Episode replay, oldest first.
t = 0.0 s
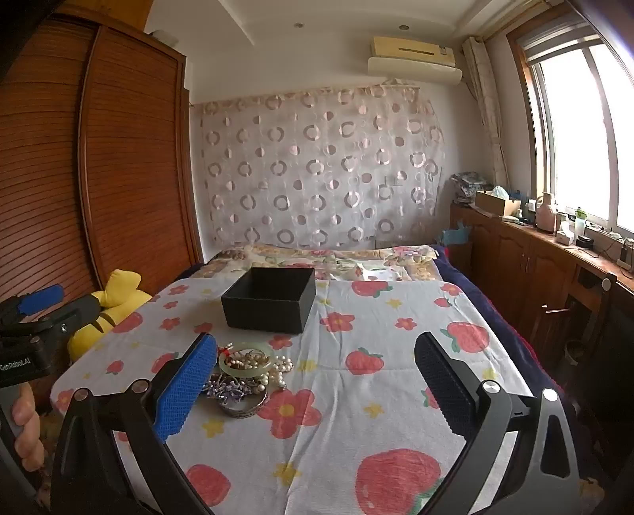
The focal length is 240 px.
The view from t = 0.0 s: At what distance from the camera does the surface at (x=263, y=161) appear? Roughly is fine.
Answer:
2.0 m
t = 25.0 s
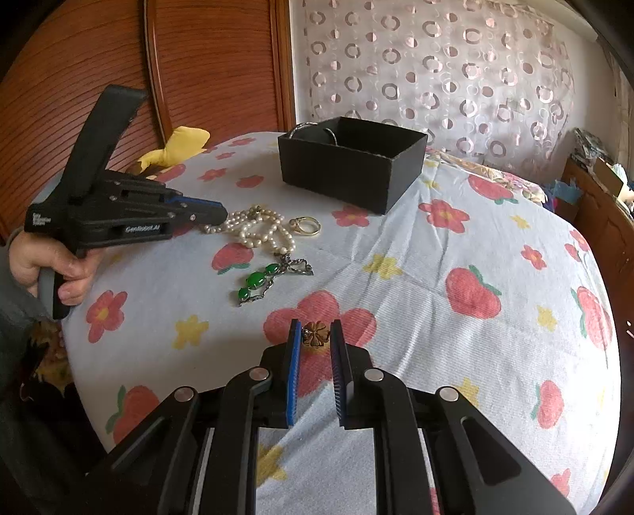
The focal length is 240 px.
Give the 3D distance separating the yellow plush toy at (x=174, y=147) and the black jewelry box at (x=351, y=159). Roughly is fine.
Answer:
0.6 m
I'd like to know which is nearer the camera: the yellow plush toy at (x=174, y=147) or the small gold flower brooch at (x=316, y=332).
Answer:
the small gold flower brooch
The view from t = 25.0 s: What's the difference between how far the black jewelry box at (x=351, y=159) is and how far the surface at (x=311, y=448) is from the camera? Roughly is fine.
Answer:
0.1 m
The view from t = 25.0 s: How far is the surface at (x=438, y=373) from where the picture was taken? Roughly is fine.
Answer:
0.1 m
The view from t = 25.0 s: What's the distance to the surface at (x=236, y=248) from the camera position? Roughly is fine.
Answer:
0.2 m
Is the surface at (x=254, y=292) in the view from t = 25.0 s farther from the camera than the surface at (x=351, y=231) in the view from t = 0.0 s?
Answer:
no
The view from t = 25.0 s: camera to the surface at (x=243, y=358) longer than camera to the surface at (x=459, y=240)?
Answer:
no
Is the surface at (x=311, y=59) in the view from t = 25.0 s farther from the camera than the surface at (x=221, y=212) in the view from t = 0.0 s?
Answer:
no
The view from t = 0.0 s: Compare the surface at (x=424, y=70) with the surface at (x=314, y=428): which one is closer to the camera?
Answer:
the surface at (x=314, y=428)
